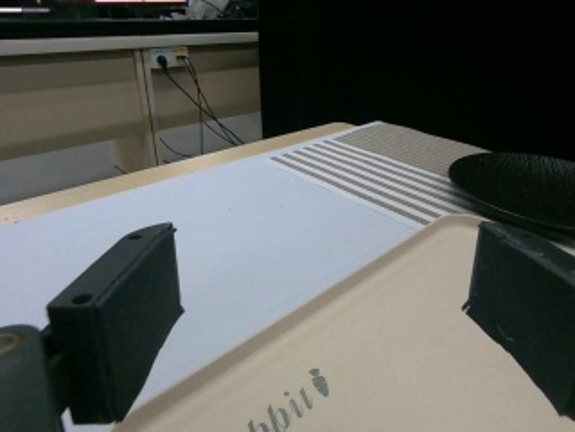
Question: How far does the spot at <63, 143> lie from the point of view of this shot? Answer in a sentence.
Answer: The spot at <63, 143> appears at a camera distance of 1.322 m.

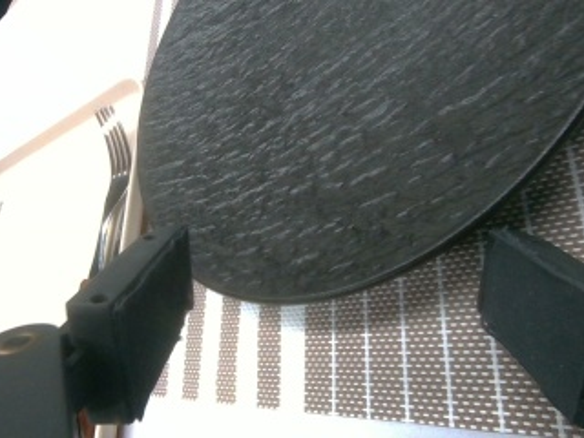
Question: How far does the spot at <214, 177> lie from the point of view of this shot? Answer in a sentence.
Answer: The spot at <214, 177> appears at a camera distance of 0.173 m.

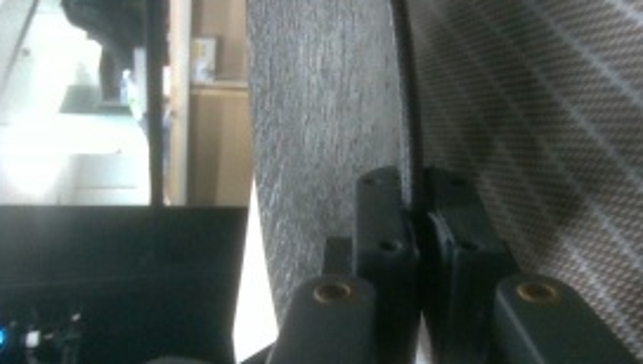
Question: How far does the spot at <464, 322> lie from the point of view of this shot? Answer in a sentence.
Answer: The spot at <464, 322> appears at a camera distance of 0.080 m.

